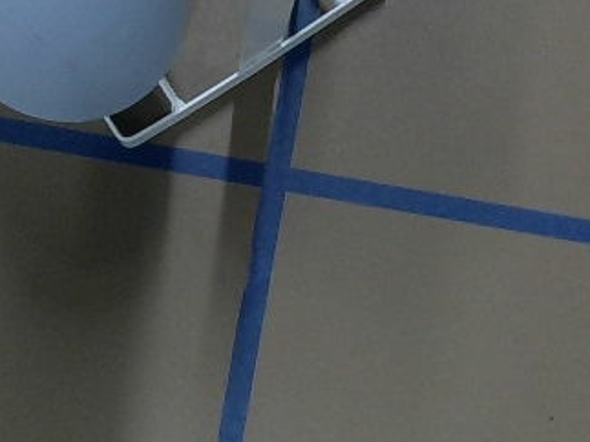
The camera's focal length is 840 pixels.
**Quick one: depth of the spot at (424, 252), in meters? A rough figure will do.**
0.34 meters.

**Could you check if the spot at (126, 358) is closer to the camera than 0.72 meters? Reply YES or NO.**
YES.

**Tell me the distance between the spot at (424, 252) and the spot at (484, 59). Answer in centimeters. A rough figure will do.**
8 centimeters.

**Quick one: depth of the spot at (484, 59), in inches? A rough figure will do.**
14 inches.

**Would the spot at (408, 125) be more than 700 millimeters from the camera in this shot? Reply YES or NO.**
NO.

